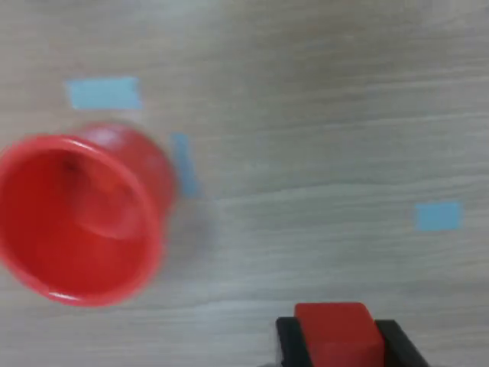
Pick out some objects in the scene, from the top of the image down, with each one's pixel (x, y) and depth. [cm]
- blue tape piece: [111, 93]; 29.0 cm
- blue tape piece: [189, 185]; 30.8 cm
- red cup: [82, 211]; 31.3 cm
- blue tape piece: [443, 215]; 30.0 cm

